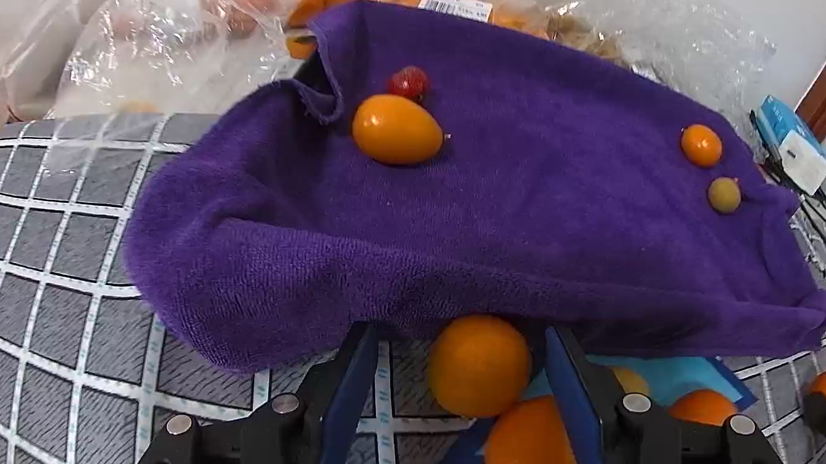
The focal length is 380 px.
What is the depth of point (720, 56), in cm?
31.5
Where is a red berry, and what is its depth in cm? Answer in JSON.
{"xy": [408, 82], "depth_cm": 19.1}
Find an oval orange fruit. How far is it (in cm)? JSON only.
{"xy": [397, 130], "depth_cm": 15.4}
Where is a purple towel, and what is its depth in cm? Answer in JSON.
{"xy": [528, 207], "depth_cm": 17.9}
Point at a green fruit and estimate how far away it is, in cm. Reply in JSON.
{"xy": [724, 195], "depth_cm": 21.7}
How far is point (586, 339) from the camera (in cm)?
13.0
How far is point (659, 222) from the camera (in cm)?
20.1
